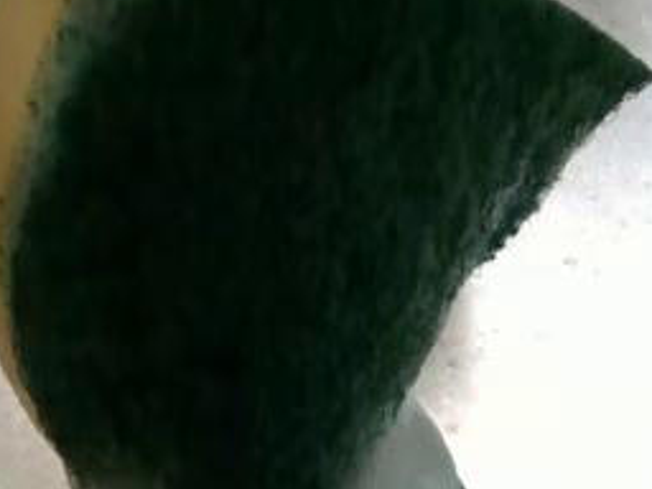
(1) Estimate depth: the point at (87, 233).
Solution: 65 millimetres.
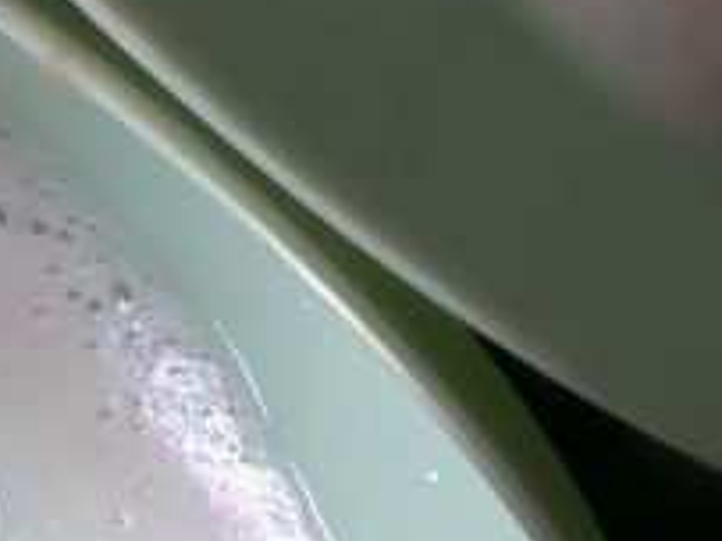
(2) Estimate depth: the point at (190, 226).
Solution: 95 millimetres.
